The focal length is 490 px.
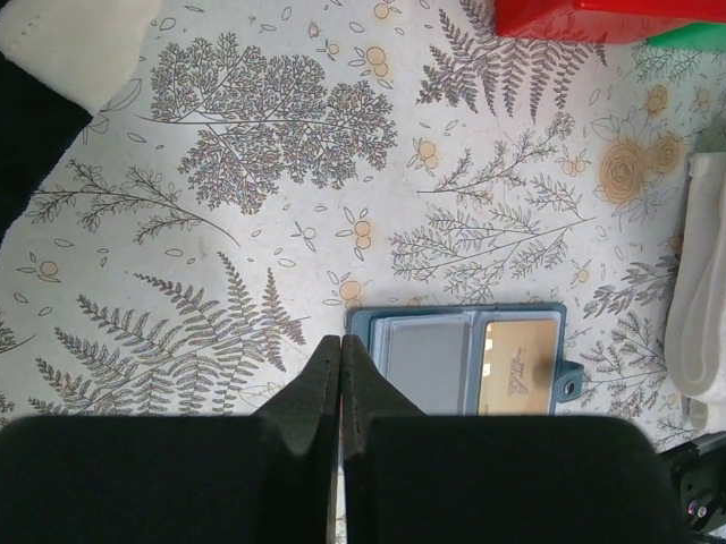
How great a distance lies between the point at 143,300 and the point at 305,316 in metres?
0.087

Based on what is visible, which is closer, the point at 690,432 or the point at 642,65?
the point at 642,65

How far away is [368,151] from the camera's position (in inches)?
10.96

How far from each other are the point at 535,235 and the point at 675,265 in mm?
135

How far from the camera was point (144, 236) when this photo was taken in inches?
9.63

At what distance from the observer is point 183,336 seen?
10.17 inches

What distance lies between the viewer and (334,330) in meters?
0.288

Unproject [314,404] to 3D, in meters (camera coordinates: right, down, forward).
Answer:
(-0.009, 0.024, 0.088)

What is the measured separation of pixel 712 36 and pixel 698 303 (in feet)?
0.587

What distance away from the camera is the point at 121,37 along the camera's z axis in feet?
0.562

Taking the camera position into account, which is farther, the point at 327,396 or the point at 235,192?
the point at 235,192

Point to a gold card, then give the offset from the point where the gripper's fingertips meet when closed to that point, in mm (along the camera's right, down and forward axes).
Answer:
[520,366], offset (110, 43, 177)

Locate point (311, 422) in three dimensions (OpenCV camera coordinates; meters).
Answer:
(-0.008, 0.024, 0.079)

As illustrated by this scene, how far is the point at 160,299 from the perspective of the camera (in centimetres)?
25.2

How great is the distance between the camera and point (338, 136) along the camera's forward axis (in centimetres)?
27.2

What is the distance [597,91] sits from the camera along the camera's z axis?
1.072 feet

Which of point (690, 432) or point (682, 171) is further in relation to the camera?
point (690, 432)

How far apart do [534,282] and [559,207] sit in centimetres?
5.3
